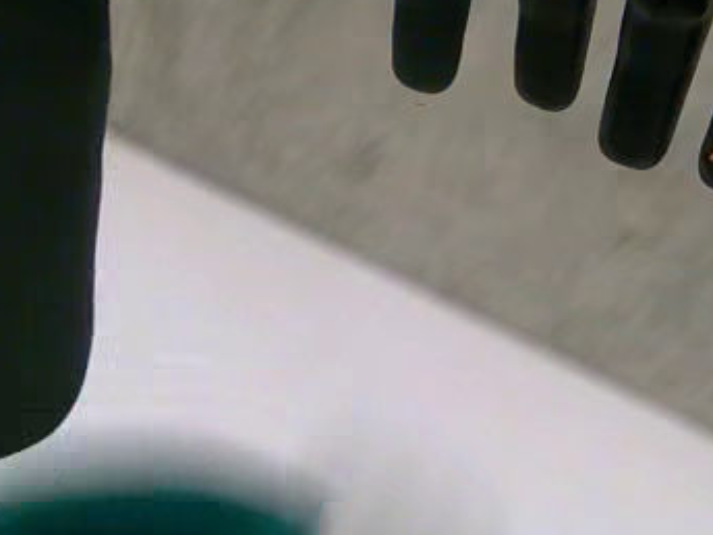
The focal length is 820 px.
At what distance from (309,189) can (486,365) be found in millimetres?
197

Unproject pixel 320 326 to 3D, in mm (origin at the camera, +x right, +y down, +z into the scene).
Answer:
(-22, 38, 518)

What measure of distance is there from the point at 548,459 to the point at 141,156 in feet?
1.28

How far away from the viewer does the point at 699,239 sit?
57.5 centimetres

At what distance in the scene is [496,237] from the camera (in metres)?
0.61

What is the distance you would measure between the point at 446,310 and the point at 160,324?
242 millimetres

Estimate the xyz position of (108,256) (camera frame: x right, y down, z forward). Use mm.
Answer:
(-148, -6, 503)

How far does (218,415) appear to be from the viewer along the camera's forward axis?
39.5 cm

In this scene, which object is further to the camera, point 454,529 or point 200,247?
point 200,247

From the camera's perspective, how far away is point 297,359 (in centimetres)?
46.8

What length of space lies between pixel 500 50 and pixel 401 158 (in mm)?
105

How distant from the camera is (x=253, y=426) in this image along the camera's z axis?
39.4cm

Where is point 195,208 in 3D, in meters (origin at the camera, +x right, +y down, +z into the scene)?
(-0.116, -0.042, 0.609)

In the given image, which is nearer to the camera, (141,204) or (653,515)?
(653,515)

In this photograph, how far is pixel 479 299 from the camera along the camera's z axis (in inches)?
24.73

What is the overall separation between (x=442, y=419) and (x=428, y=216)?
0.683 feet

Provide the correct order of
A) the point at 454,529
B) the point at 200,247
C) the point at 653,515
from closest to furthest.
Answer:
1. the point at 454,529
2. the point at 653,515
3. the point at 200,247

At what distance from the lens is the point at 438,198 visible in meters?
0.62

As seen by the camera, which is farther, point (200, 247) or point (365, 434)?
point (200, 247)

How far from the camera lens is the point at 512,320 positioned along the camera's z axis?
0.63 meters

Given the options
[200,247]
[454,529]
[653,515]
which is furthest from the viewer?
[200,247]

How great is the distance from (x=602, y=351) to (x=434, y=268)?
14.4 centimetres

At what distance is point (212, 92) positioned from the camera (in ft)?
2.10
